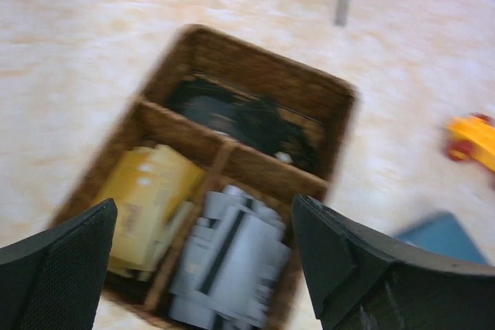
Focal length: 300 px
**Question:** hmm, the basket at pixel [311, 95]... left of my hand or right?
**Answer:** The answer is right.

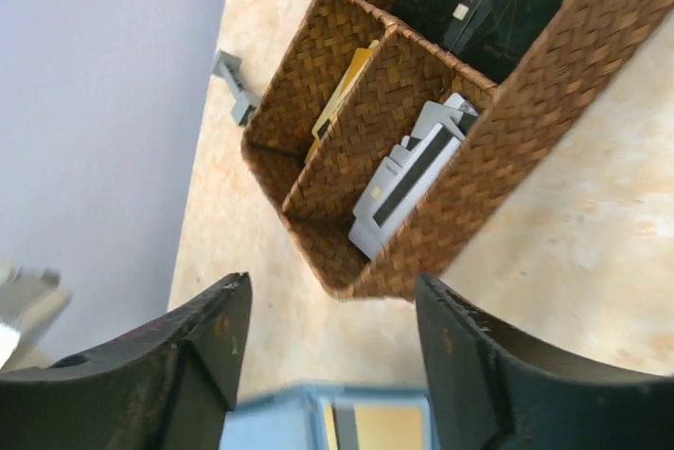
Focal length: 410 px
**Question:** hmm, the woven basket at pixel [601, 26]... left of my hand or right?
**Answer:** The answer is right.

